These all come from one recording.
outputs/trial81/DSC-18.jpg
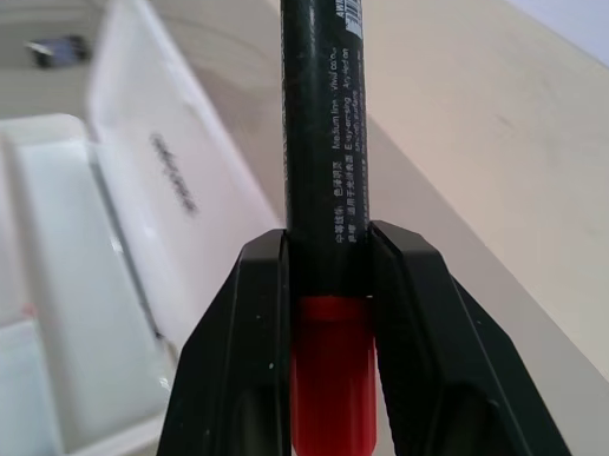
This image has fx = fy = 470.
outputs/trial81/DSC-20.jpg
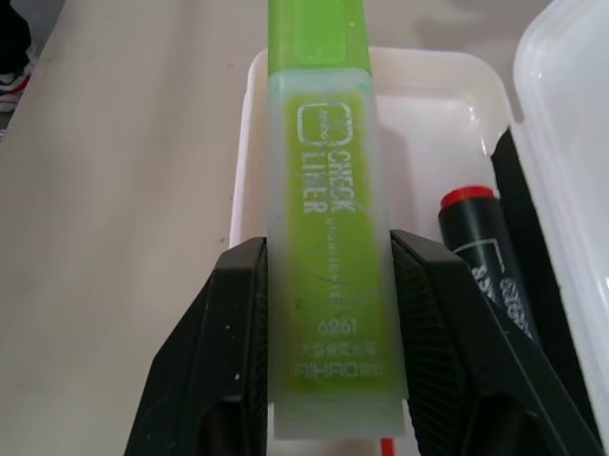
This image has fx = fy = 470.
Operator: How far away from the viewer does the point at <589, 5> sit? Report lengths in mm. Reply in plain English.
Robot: I'd say 142 millimeters.
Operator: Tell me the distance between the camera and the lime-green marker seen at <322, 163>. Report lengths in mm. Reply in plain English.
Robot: The depth is 96 millimeters.
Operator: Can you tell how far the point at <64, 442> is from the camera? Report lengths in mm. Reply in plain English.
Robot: I'd estimate 118 millimeters.
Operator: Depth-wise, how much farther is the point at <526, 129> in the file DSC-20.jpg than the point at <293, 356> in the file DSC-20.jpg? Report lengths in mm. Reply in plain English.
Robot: Looks like 74 millimeters.
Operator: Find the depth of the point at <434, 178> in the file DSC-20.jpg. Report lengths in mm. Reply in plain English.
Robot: Roughly 158 millimeters.
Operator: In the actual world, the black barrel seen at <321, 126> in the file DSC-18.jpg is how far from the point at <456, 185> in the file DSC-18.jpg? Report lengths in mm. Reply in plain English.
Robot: It comes to 302 millimeters.
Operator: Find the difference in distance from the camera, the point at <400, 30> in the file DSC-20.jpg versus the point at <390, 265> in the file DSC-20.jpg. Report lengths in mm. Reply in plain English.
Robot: It's 112 millimeters deeper.
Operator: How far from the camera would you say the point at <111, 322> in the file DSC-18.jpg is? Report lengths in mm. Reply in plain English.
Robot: Close to 215 millimeters.
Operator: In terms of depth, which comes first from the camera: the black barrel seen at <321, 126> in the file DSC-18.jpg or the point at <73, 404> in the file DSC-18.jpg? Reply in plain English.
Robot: The black barrel seen at <321, 126> in the file DSC-18.jpg, it seems.
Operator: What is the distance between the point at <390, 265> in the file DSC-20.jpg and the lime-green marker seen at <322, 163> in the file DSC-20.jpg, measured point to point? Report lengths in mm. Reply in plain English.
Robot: I'd say 25 millimeters.
